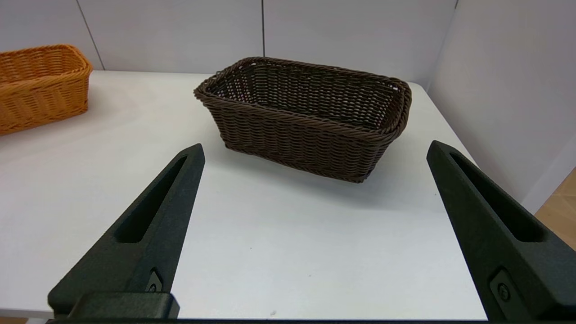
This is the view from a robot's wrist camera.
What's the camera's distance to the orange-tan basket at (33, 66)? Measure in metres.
It's about 0.579 m away.
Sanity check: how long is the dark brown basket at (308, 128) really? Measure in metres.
About 0.264 m.
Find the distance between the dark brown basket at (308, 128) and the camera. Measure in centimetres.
The camera is 34.4 cm from the dark brown basket at (308, 128).
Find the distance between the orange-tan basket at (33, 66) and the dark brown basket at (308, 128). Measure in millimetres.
approx 604 mm
